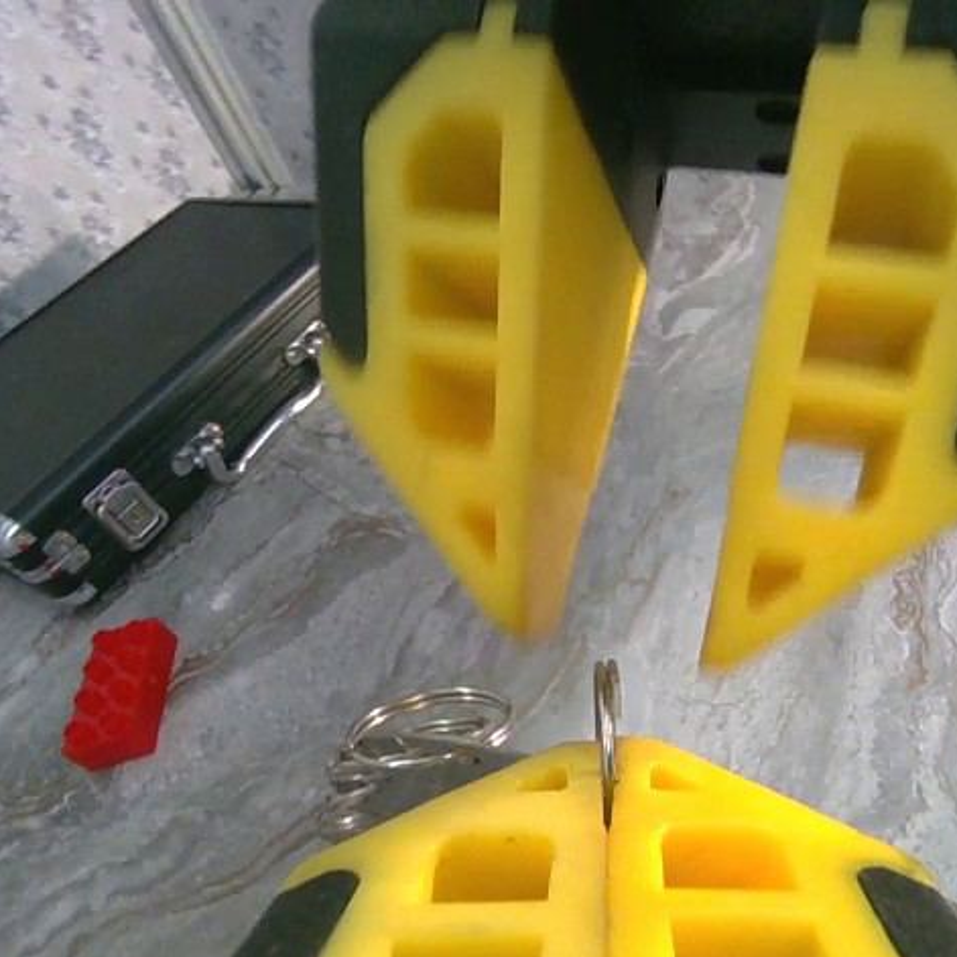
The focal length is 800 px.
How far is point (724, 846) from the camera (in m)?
0.071
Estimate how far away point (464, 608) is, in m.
0.366
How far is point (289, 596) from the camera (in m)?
0.396
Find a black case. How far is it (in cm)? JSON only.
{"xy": [141, 391], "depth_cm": 42.8}
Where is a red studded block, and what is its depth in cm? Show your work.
Pixel: (114, 726)
Opposite edges: (104, 766), (135, 621)
Apparent size = sqrt((135 - 104)^2 + (766 - 621)^2) = 148 px
Physical size: about 6.6 cm
Depth = focal length * physical size / apparent size = 800 * 6.6 / 148 = 35.7 cm
